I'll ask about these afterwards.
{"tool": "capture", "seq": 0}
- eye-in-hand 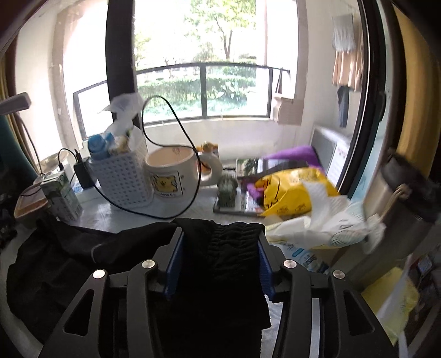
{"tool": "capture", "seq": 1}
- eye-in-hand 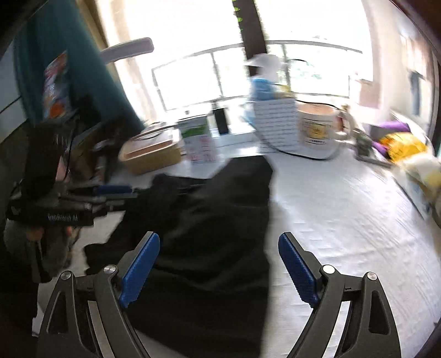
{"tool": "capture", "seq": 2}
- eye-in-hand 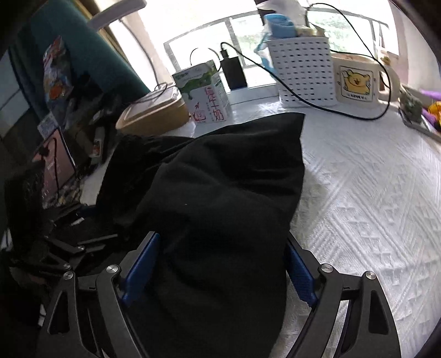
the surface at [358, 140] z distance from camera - 14.3 cm
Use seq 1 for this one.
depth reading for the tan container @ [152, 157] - 36.5 cm
